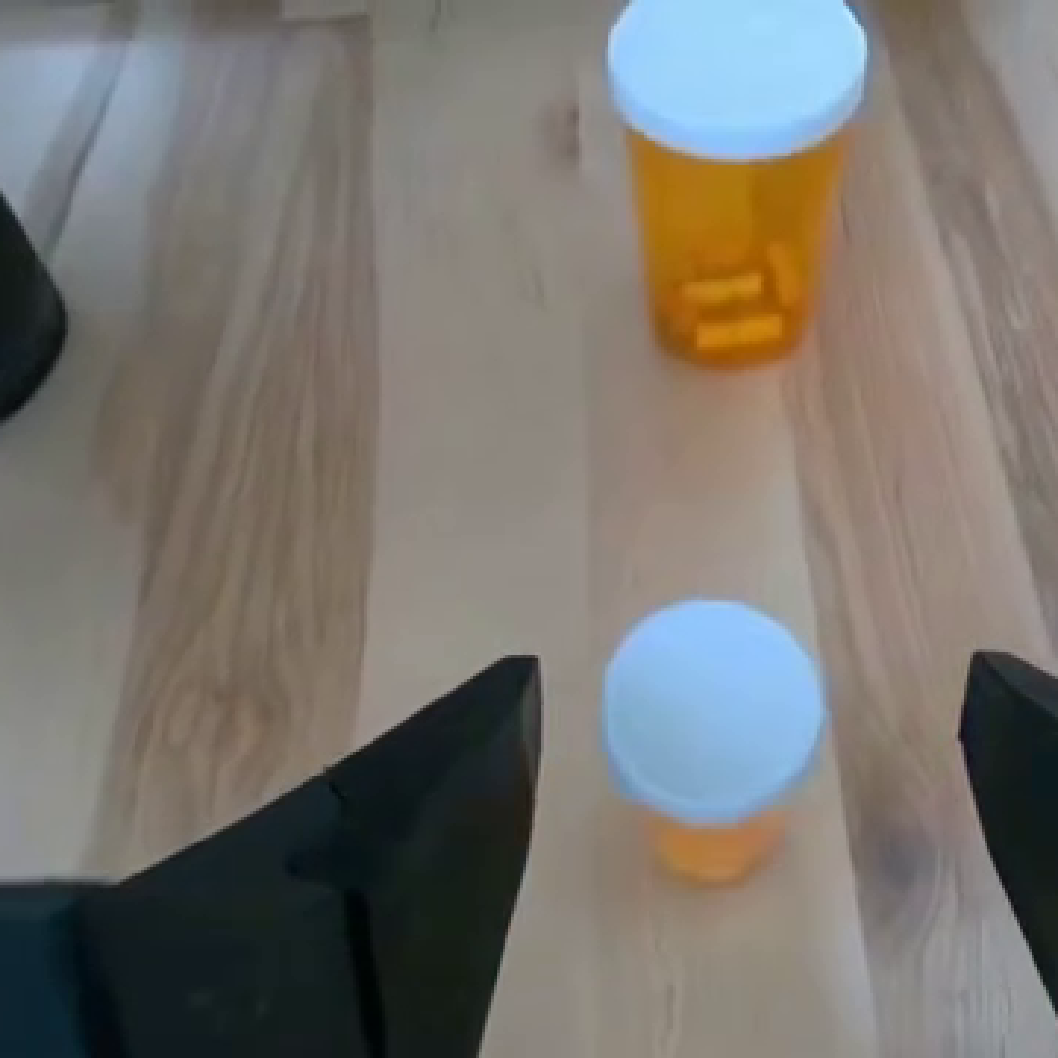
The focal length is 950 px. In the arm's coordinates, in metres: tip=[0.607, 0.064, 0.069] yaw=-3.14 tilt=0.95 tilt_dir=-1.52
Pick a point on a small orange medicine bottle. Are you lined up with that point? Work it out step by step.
Small orange medicine bottle: pixel (715, 745)
Going straight down, the gripper lands at: (763, 707)
Offset right in the image ≈ -0.006 m
Offset up in the image ≈ -0.004 m
Image right, in the arm's axes = (cos(yaw), sin(yaw)) = (cos(-3.14), sin(-3.14)) = (-1.000, -0.002)
Image up, in the arm's axes = (-sin(yaw), cos(yaw)) = (0.002, -1.000)
Move = offset right · image right + offset up · image up = -0.006 · (-1.000, -0.002) + (-0.004) · (0.002, -1.000) = (0.006, 0.004) m
Goal = tip + move = (0.607, 0.064) + (0.006, 0.004) = (0.613, 0.068) m
Length of the move = √(0.006² + 0.004²) = 0.007 m
Lined up (within 0.02 m)? 0.007 < 0.02, so yes
